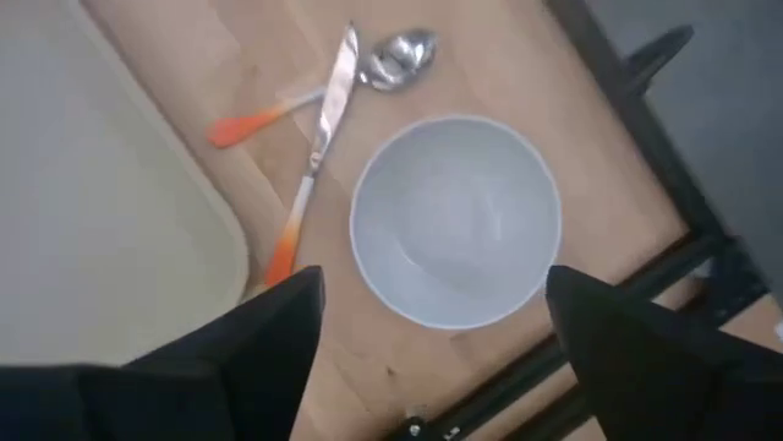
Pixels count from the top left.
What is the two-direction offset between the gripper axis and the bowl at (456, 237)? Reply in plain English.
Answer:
Move the gripper 1.8 in right and 3.0 in down.
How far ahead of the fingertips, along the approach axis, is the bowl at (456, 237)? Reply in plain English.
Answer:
8.3 in or so.
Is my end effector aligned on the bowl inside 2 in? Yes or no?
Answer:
no
